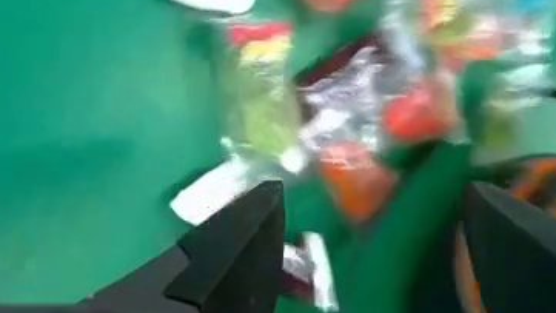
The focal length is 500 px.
Tell me how far into the scene the candy near (410, 39) sits, measured from the camera.

196 millimetres

Please compare the spot at pixel (167, 191) and the spot at pixel (11, 178) and say which is nearer to the camera.

The spot at pixel (11, 178)

Which is nearer to us in this shot, the spot at pixel (428, 218) or the spot at pixel (46, 272)?

The spot at pixel (46, 272)

depth of the spot at pixel (68, 276)

167 millimetres

If you measured straight from the spot at pixel (167, 191) to the candy near (410, 39) with a ruler, what would you get?

110 millimetres

Does the camera see the spot at pixel (233, 36) from a shorter distance than the spot at pixel (465, 43)? Yes or no?

Yes

